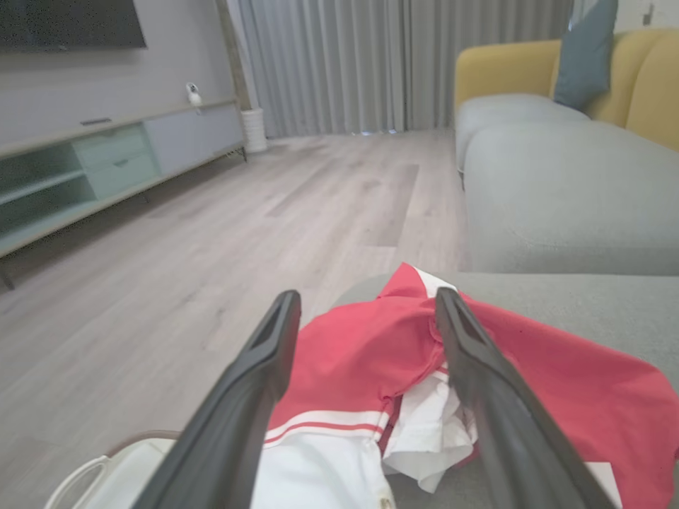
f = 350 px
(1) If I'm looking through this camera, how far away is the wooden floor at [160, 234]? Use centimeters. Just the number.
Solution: 175.9
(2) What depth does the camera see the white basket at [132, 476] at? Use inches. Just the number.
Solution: 21.0
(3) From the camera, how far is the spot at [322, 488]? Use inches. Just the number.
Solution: 8.9
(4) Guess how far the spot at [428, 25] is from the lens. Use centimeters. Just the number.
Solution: 311.7
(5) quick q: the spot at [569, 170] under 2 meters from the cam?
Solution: Yep
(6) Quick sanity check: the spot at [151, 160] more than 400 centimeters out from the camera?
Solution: Nope
